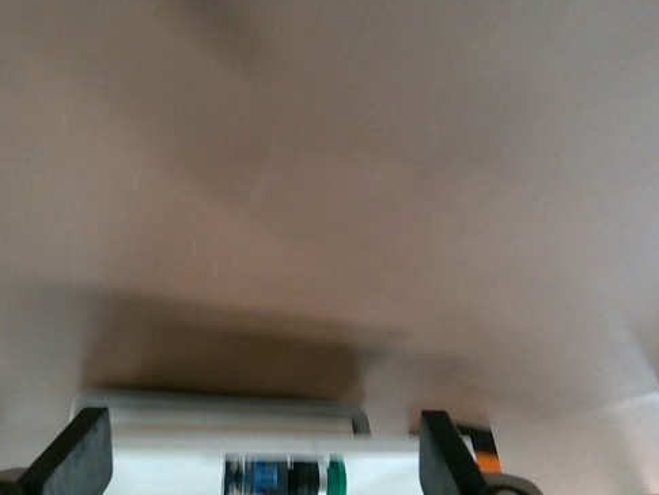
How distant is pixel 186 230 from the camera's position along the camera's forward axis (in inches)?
10.82

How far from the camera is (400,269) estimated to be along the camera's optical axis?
32.7cm

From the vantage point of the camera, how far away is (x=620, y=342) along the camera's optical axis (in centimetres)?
45.2

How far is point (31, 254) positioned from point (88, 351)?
129 millimetres

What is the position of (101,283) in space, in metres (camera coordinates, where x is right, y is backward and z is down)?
(-0.137, -0.308, 0.022)

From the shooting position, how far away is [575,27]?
0.20 meters

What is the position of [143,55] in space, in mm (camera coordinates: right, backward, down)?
(-68, -187, -70)

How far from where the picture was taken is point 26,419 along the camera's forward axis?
48.9 centimetres

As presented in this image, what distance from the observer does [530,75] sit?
21.4 cm

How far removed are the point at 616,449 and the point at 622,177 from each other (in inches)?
25.68

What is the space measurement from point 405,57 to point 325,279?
0.16 m

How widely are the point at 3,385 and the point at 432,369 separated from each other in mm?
363

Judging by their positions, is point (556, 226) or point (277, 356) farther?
point (277, 356)

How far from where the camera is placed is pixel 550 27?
0.20 m

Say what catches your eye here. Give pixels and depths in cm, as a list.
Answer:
- green button [291,483]: 50.4 cm

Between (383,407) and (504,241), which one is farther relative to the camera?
(383,407)

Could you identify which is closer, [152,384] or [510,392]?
[152,384]

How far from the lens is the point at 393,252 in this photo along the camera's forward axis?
12.17 inches
